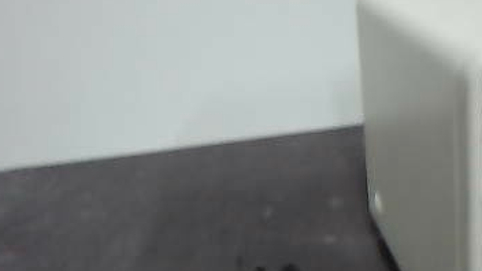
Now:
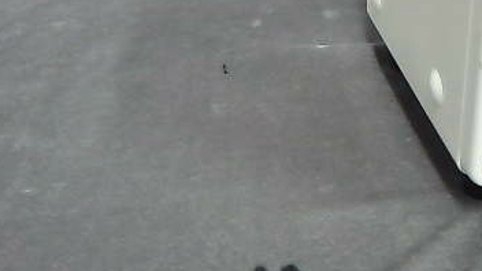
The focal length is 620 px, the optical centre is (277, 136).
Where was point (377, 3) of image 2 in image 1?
[378, 209]
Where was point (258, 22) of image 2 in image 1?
[269, 211]
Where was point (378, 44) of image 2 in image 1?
[381, 240]
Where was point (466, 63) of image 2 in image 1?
out of view
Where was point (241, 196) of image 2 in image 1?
out of view
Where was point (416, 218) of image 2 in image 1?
out of view
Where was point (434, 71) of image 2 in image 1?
out of view
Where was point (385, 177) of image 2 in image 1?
out of view
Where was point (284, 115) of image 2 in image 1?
out of view
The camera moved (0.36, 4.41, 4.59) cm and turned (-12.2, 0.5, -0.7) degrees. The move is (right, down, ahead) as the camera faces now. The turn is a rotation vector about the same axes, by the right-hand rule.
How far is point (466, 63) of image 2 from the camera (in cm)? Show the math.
In image 1: out of view, so can't triangulate
Depth ~ 26.1 cm
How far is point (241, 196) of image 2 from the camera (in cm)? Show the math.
In image 1: out of view, so can't triangulate
Depth ~ 33.0 cm
